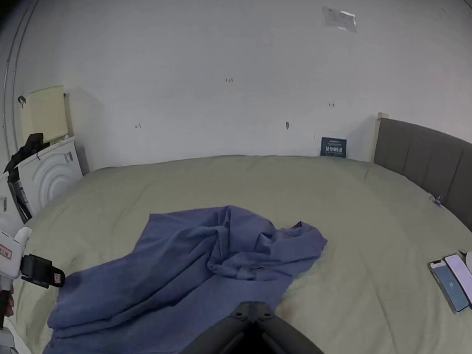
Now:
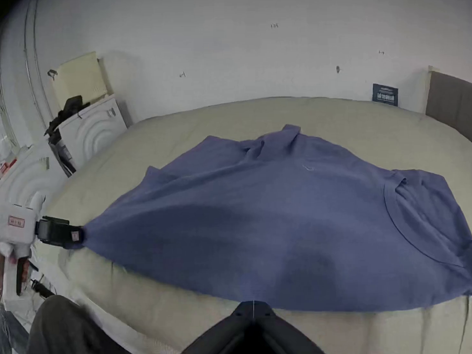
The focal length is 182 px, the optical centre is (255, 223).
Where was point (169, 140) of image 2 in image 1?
[115, 209]
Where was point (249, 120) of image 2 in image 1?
[193, 191]
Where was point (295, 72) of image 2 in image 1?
[246, 130]
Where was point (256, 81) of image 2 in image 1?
[207, 139]
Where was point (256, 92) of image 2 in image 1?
[207, 149]
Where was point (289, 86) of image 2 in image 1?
[239, 144]
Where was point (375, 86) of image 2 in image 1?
[323, 139]
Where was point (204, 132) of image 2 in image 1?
[148, 204]
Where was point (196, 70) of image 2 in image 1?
[152, 123]
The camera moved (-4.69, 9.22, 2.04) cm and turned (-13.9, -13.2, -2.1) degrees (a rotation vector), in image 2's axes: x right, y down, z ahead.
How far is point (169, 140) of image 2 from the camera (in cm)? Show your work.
In image 1: (115, 209)
Lens distortion: too large to triangulate
Estimated depth ≈ 54.0 cm
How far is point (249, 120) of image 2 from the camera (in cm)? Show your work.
In image 1: (193, 191)
Lens distortion: too large to triangulate
Estimated depth ≈ 54.8 cm
